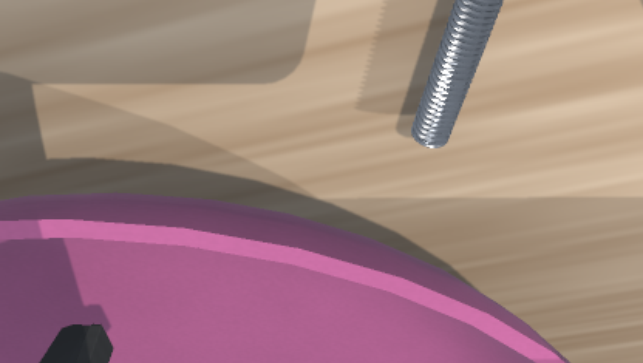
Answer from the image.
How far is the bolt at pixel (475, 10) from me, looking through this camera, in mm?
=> 85
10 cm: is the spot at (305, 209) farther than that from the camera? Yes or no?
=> Yes
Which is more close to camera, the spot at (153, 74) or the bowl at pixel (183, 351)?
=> spot at (153, 74)
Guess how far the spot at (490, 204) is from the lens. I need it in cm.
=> 11.8
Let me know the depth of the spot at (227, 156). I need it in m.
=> 0.116
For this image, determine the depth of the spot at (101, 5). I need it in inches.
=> 3.9
